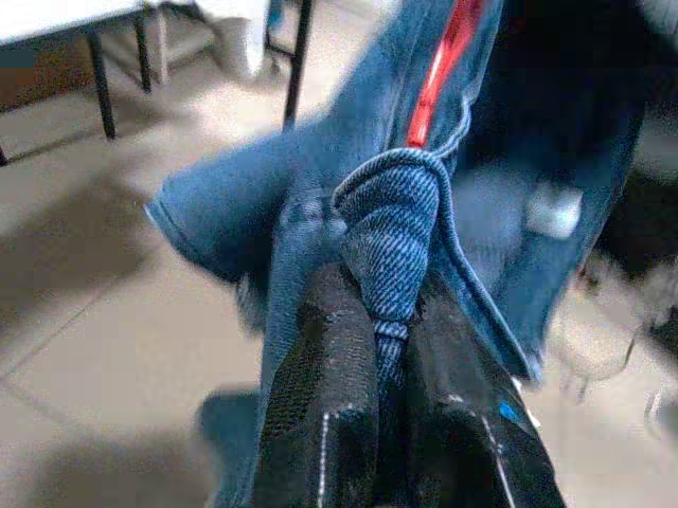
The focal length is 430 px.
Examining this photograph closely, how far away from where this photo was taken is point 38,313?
0.88 metres

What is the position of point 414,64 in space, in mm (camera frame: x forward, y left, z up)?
(113, -19, 50)

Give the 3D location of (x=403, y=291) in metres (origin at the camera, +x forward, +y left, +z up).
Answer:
(0.071, -0.010, -0.006)

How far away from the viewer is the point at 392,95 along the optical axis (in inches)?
4.49

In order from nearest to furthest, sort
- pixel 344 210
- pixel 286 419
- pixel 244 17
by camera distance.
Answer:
pixel 286 419 < pixel 344 210 < pixel 244 17

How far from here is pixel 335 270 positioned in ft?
0.27

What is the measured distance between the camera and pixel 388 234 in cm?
7.3

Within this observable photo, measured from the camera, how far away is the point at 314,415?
0.06m

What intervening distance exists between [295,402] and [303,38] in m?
0.98

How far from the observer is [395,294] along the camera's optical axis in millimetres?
71

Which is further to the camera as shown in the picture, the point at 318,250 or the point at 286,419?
the point at 318,250

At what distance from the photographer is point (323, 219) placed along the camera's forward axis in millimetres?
112

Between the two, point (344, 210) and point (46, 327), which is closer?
point (344, 210)

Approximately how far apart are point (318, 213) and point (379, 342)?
5.3 centimetres

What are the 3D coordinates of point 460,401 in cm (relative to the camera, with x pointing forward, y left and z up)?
(5.7, -1.6, -2.0)

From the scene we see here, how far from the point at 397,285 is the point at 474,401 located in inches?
0.85

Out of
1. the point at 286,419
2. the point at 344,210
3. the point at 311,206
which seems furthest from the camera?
the point at 311,206

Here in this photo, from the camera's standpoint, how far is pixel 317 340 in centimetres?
6.5

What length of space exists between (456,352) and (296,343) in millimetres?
25

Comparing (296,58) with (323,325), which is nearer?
(323,325)

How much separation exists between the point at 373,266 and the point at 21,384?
982 millimetres

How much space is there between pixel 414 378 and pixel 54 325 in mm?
1019

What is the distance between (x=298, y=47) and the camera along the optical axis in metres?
0.92
